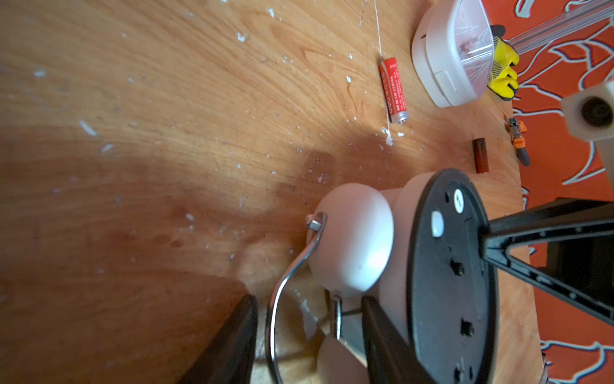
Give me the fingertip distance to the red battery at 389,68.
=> roughly 17.2 centimeters
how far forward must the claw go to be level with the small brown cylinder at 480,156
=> roughly 23.2 centimeters
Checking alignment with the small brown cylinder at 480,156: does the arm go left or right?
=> right
